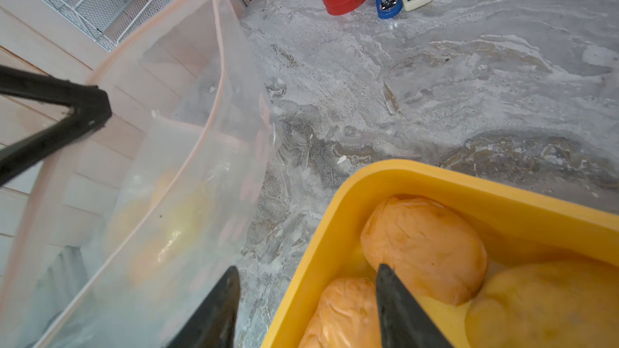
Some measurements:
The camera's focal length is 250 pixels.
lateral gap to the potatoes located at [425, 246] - right by 0.08 m
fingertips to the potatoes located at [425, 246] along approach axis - 0.06 m
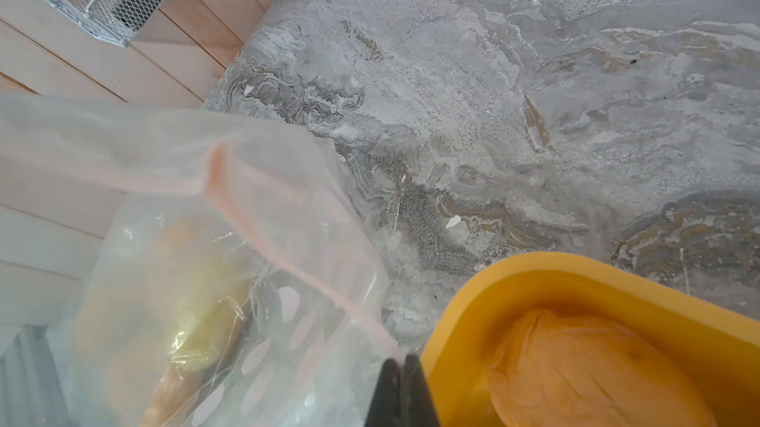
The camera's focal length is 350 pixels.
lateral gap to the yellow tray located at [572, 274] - right by 0.07 m
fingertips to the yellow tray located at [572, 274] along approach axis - 0.05 m
